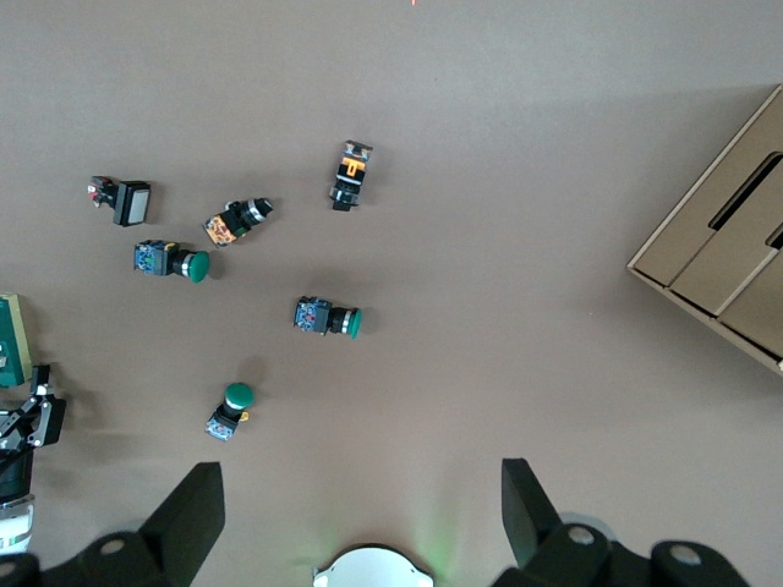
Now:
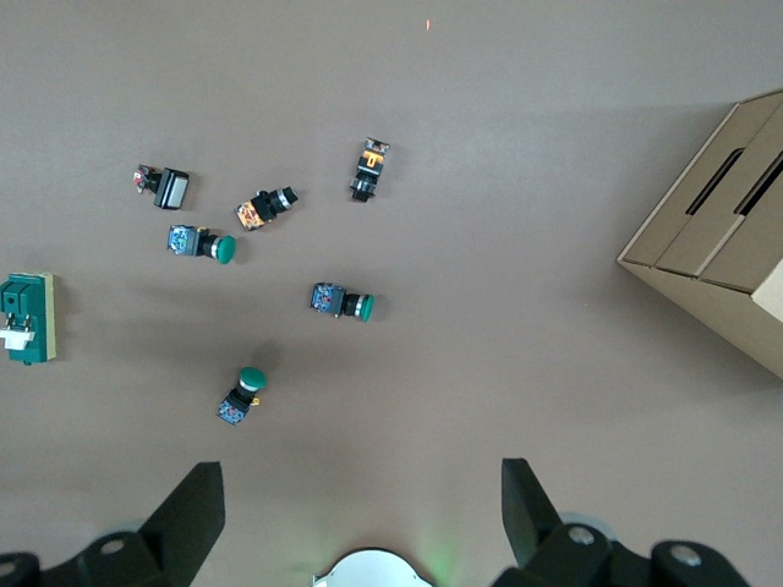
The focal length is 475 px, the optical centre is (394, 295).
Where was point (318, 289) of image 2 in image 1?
[301, 307]
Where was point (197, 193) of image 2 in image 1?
[161, 205]
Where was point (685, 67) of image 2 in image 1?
[720, 43]
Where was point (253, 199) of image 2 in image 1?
[223, 214]
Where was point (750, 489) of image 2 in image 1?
[751, 487]
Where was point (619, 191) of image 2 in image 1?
[633, 191]
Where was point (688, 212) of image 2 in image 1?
[710, 225]
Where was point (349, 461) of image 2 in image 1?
[344, 469]
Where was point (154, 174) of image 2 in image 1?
[110, 186]
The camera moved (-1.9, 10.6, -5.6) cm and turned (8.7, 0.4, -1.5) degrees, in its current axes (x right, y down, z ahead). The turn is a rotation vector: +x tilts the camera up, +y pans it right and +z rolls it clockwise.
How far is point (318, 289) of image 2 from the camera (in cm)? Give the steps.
In image 1: (301, 307)
Lens distortion: small
Without the rotation = (301, 307) rotated by (-8.7, -0.4, 1.5) degrees = (295, 378)
Disparity in y = 378 - 289 = 89 px
Pixels from centre = 378 - 295 = 83 px
Depth = (focal length * move down - pixels from centre * move ahead) / disparity = (475 * 10.6 - 83 * (-5.6)) / 89 = (5035 - (-464.8)) / 89 = 5499.8 / 89 = 61.8 cm
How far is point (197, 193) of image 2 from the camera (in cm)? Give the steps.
In image 1: (161, 205)
Lens distortion: small
Without the rotation = (161, 205) rotated by (-8.7, -0.4, 1.5) degrees = (163, 272)
Disparity in y = 272 - 193 = 79 px
Pixels from centre = 272 - 295 = -23 px
Depth = (focal length * move down - pixels from centre * move ahead) / disparity = (475 * 10.6 - (-23) * (-5.6)) / 79 = (5035 - 128.8) / 79 = 4906.2 / 79 = 62.1 cm
